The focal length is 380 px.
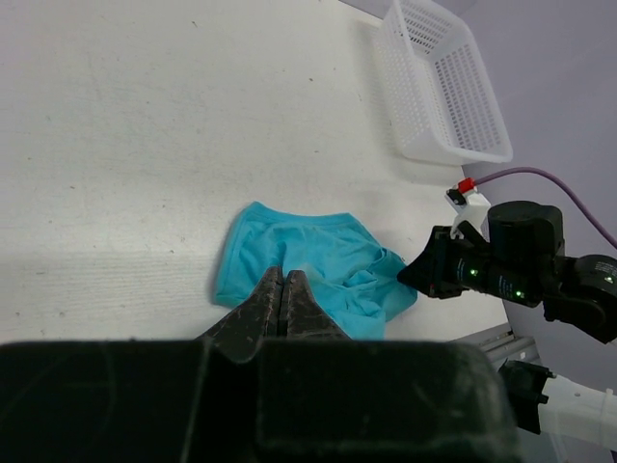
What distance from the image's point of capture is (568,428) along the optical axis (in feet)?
1.544

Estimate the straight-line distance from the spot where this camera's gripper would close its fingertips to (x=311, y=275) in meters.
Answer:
0.350

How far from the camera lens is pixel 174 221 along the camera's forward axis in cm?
44.8

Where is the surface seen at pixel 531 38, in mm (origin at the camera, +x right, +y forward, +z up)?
(471, 764, 402)

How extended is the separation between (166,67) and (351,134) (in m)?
0.320

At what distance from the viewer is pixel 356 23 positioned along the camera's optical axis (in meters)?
0.777

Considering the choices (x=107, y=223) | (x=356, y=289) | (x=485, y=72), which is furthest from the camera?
(x=485, y=72)

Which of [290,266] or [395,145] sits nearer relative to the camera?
[290,266]

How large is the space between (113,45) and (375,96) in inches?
18.48

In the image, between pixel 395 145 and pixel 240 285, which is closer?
pixel 240 285

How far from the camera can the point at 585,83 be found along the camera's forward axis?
0.693 metres

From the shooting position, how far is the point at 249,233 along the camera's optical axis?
481 mm

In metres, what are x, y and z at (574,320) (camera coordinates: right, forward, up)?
(0.293, 0.402, -0.092)

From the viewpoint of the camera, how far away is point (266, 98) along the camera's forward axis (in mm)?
582

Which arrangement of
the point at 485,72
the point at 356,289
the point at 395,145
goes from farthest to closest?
1. the point at 485,72
2. the point at 395,145
3. the point at 356,289

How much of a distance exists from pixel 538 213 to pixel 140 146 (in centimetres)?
45.6

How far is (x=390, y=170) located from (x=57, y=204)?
20.84 inches

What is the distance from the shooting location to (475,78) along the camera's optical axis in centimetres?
82.4

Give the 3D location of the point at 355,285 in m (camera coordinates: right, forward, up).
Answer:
(0.076, 0.534, -0.070)

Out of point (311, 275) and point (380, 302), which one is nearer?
point (311, 275)

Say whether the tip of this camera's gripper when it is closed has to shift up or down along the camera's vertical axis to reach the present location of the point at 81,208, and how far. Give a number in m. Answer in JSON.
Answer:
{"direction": "up", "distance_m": 0.044}

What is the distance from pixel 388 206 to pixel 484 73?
1.351 ft

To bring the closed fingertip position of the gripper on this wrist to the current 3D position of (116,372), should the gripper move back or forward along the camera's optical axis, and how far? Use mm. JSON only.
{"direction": "back", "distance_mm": 116}

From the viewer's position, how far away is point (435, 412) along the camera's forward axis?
3.1cm

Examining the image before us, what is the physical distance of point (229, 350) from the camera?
73 mm

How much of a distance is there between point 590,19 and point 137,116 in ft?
2.629

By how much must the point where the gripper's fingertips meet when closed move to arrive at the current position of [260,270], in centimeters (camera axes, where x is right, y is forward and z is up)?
(-4.4, 31.4, -2.6)
